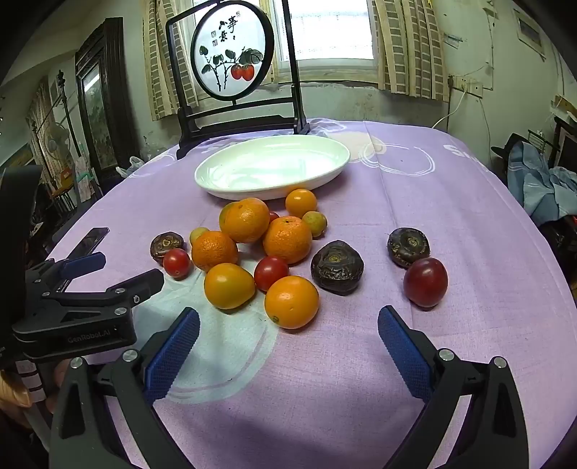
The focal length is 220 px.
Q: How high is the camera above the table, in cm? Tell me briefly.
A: The camera is 15.4 centimetres above the table.
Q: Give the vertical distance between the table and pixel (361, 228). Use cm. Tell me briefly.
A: Measured up from the table, pixel (361, 228) is at 0.0 centimetres.
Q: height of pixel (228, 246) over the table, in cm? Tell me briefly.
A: Pixel (228, 246) is 2.6 centimetres above the table.
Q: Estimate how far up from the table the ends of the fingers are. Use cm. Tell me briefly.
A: The tool tip's height over the table is 3.9 centimetres.
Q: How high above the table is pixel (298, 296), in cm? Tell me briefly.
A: Measured up from the table, pixel (298, 296) is at 3.0 centimetres.
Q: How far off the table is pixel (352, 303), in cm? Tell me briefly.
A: Relative to the table, the height of pixel (352, 303) is 0.0 centimetres.
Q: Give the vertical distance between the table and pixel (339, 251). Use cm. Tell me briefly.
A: Relative to the table, the height of pixel (339, 251) is 1.8 centimetres.
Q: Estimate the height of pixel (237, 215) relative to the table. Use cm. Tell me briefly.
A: Pixel (237, 215) is 4.8 centimetres above the table.
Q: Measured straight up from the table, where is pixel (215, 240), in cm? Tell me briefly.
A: Relative to the table, the height of pixel (215, 240) is 3.5 centimetres.
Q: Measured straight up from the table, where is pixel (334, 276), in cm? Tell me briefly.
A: Pixel (334, 276) is 1.6 centimetres above the table.
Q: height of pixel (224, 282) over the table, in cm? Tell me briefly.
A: Pixel (224, 282) is 2.8 centimetres above the table.
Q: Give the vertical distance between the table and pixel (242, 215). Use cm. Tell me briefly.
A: Measured up from the table, pixel (242, 215) is at 4.8 centimetres.
